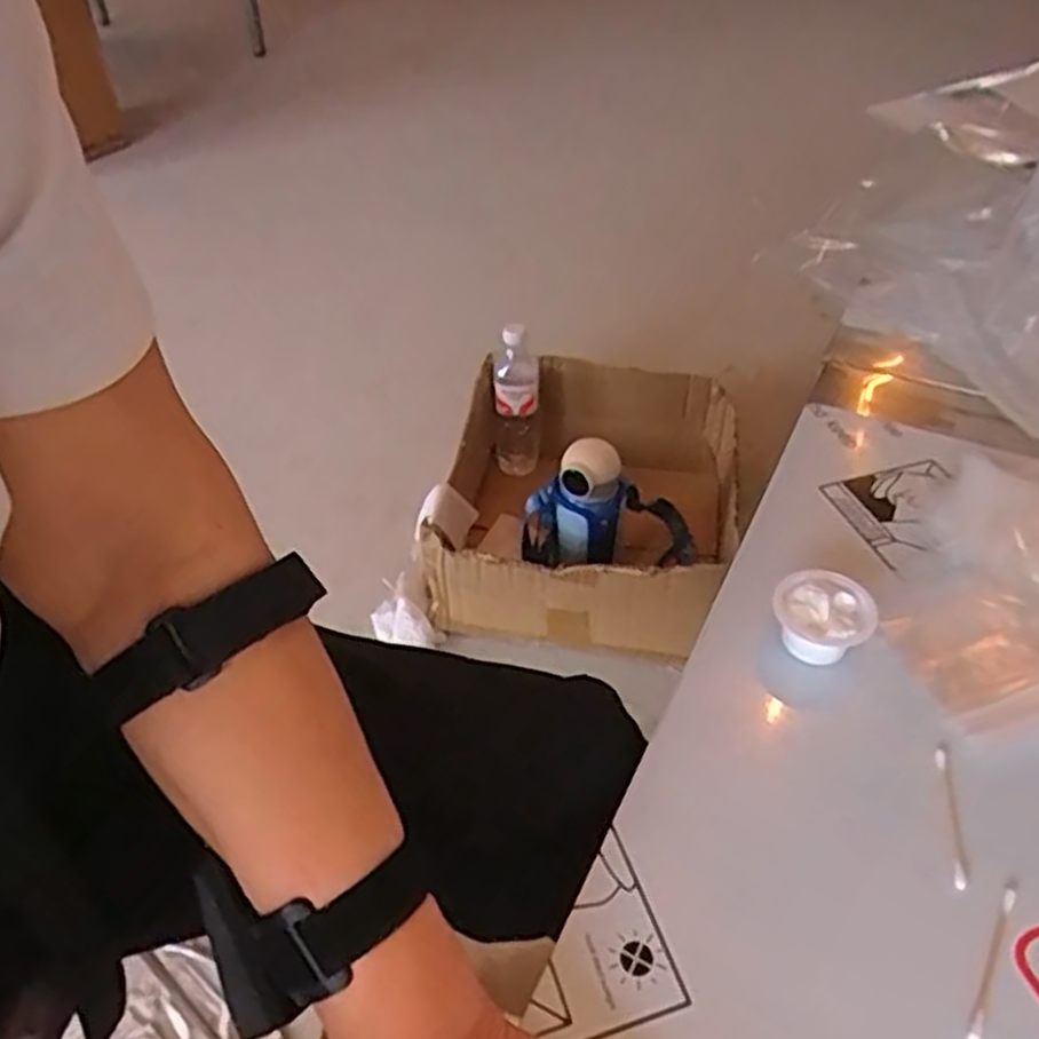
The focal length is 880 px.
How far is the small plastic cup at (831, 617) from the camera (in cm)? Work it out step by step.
Edges: (773, 615), (878, 615)
Physical size ≈ 5.8 cm
Apparent size = 878 − 773 = 105 px
Distance = focal length × physical size ÷ apparent size = 880 × 5.8 ÷ 105 = 48.6 cm
